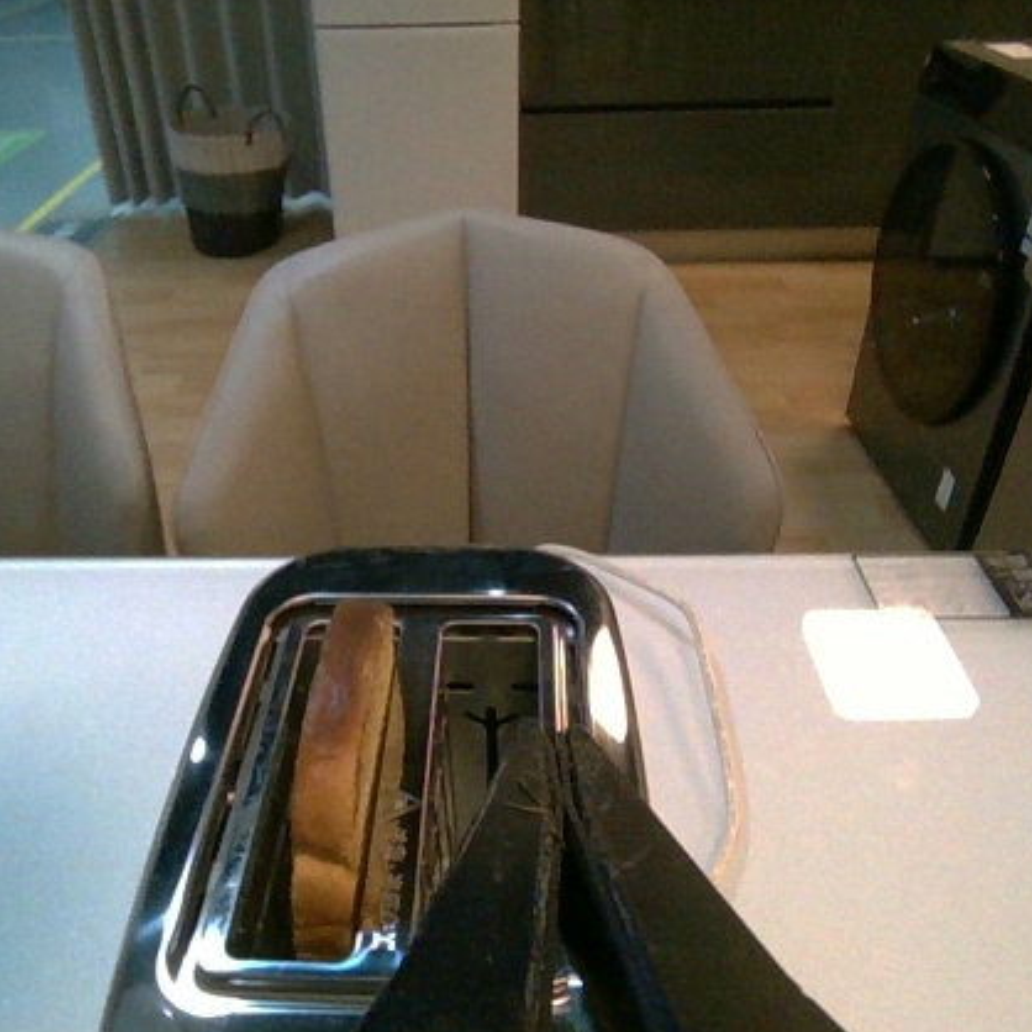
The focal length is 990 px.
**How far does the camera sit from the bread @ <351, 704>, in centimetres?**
30.3 centimetres

